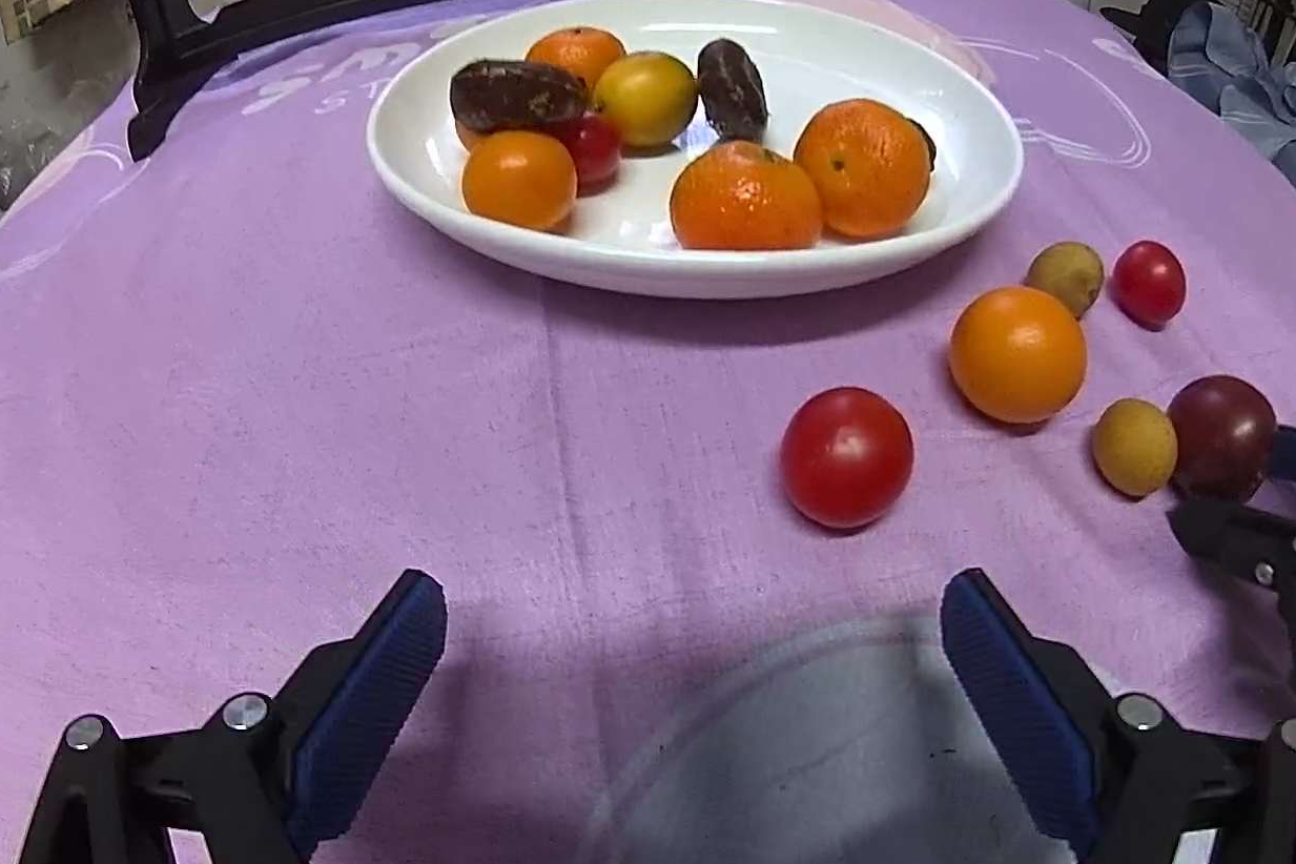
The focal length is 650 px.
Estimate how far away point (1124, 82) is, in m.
0.340
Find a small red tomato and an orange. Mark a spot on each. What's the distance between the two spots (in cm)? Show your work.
Small red tomato: at (844, 457), depth ≈ 13.2 cm
Orange: at (1019, 349), depth ≈ 14.9 cm
Gap in the image plane ≈ 5.7 cm
Depth gap = 14.9 - 13.2 = 1.7 cm
Straight-line distance = √(gap in the image plane² + depth gap²) = √(5.7² + 1.7²) = 5.9 cm
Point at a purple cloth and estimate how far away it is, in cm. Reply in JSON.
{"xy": [213, 391], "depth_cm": 16.3}
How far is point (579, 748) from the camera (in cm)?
11.3
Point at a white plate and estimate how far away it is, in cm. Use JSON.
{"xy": [815, 59], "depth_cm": 29.4}
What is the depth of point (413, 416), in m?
0.162
